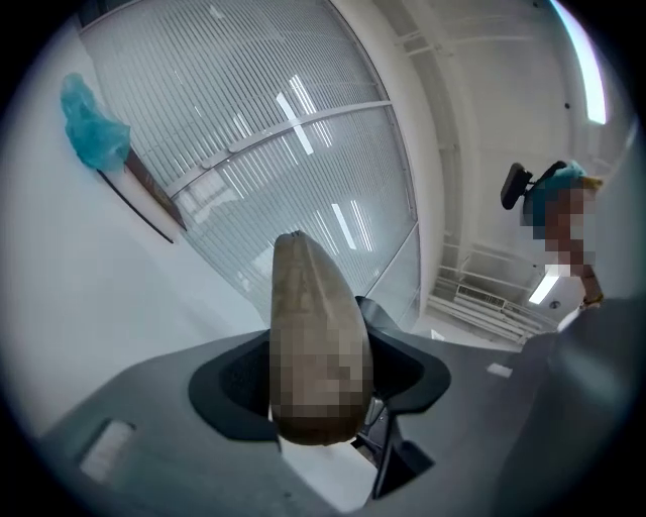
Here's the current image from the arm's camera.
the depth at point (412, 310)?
208.2 centimeters
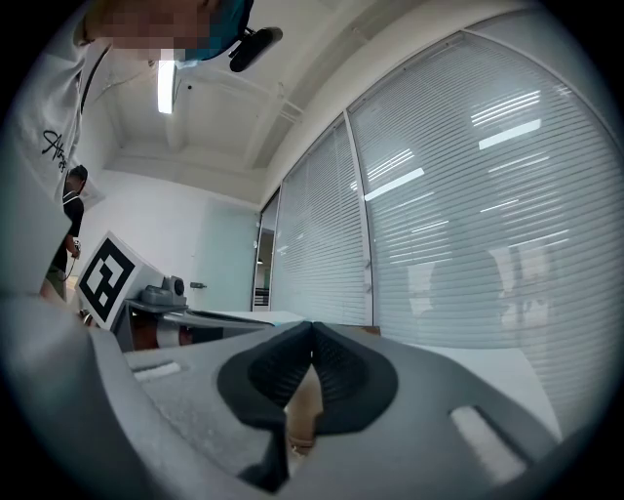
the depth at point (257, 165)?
282.2 centimeters
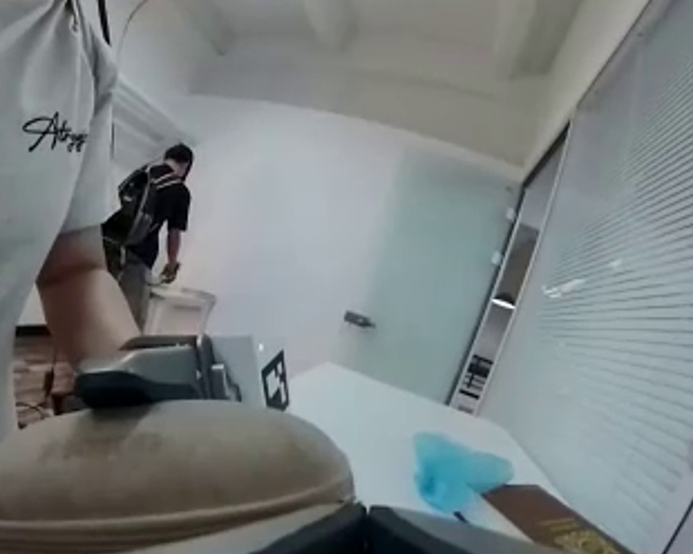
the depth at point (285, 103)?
291.8 centimeters
